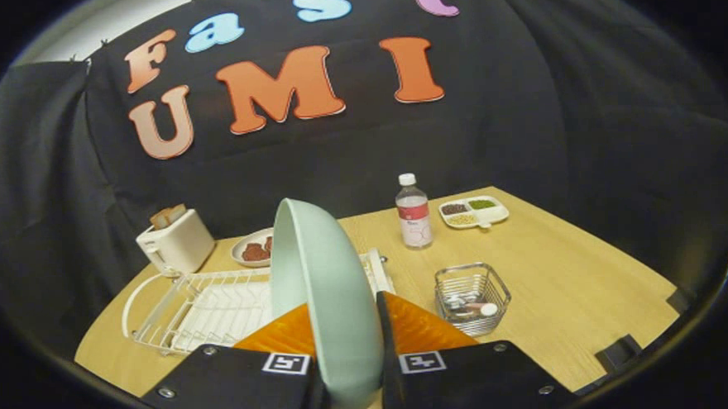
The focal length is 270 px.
Input: Quick sanity check: the plate at (x=323, y=291) more than 4.6 in out from the camera?
Output: no
Input: Quick sanity check: the spot at pixel (x=362, y=331) more than 1.8 in out from the camera?
Output: yes
Input: Quick sanity check: the spot at pixel (x=458, y=149) more than 60 in out from the camera?
Output: no
Input: Quick sanity check: the spot at pixel (x=132, y=226) more than 20 in out from the camera?
Output: yes
Input: Quick sanity check: the spot at pixel (x=256, y=358) more than 4 in out from the camera?
Output: no
Input: Quick sanity check: the spot at pixel (x=518, y=207) more than 32 in out from the camera?
Output: no
Input: does the dish rack at (x=199, y=306) exceed 8.1 in in distance from the camera
Output: yes
Input: The spot at pixel (x=162, y=196) is how far from the camera (inches)?
Output: ~30.5 in
